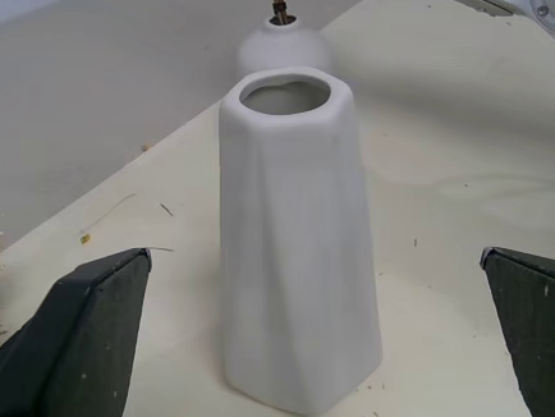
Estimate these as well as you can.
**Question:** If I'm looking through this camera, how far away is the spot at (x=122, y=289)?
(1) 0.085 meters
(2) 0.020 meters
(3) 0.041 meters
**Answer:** (1)

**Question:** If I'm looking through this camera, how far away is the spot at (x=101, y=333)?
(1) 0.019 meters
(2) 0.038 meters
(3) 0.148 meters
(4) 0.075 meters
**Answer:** (4)

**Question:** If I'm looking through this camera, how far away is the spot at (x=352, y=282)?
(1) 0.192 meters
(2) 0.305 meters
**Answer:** (1)

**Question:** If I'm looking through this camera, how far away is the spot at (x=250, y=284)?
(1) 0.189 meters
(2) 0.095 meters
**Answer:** (1)

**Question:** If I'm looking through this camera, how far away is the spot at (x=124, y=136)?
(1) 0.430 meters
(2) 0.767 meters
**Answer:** (1)

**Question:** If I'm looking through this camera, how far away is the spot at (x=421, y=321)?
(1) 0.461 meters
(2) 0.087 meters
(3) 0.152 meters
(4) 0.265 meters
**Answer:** (4)

